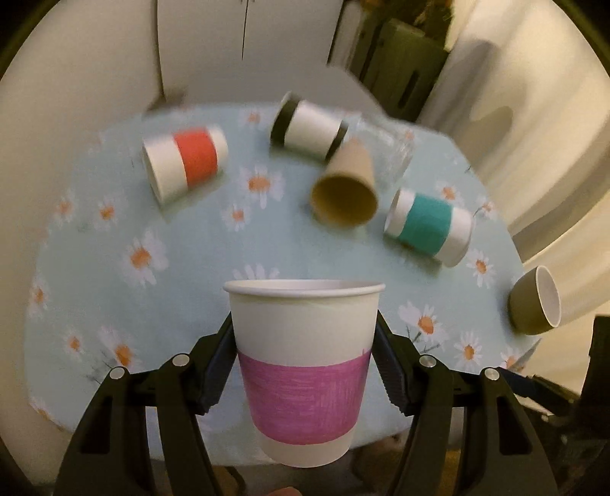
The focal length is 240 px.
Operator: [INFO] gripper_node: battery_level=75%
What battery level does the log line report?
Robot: 75%
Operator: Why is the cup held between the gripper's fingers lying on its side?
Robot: It isn't on its side; the cup between the gripper's fingers is upright.
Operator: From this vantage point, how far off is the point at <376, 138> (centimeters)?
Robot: around 26.1 cm
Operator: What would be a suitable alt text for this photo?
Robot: A black gripper holds a paper cup above a table where several other cups lie tipped over.
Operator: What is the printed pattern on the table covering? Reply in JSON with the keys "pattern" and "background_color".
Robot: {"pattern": "daisies", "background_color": "light blue"}
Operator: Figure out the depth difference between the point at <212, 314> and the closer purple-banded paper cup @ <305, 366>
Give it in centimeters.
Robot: around 11.8 cm
